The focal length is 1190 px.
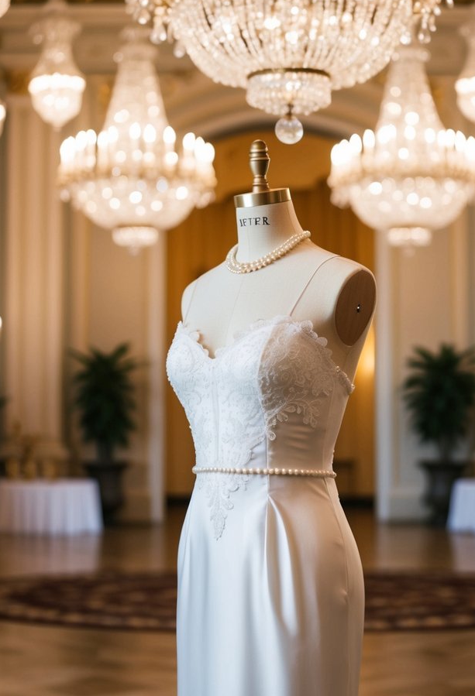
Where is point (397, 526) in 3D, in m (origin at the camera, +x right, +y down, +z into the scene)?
(1.62, 1.81, 12.03)

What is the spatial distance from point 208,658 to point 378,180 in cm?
671

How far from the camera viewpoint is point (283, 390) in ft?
8.49

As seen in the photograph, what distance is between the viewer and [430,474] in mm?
12235

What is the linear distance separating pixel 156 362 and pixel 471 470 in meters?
3.48

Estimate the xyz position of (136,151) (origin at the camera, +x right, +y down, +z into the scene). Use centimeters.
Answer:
(-79, -154, 934)

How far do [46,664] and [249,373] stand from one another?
9.94ft

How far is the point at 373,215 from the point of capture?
9193mm

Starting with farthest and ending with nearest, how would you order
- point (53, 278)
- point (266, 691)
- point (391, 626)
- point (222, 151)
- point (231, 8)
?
point (222, 151) → point (53, 278) → point (391, 626) → point (231, 8) → point (266, 691)

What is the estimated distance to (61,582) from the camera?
7.74m

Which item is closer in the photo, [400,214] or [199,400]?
[199,400]

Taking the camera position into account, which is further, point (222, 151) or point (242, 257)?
point (222, 151)

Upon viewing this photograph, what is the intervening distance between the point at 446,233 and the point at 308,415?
1040 centimetres

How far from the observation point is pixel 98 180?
369 inches

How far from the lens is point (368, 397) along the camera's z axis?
1570cm

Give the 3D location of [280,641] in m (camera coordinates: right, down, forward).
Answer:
(0.09, 0.62, 2.51)

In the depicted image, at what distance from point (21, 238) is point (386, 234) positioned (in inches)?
152

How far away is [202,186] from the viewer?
9.46m

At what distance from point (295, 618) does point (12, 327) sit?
406 inches

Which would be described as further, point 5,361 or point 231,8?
point 5,361

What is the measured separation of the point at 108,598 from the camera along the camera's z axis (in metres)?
7.06

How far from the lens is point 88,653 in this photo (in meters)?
5.45

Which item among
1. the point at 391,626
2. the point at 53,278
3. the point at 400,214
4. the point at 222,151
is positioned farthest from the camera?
the point at 222,151
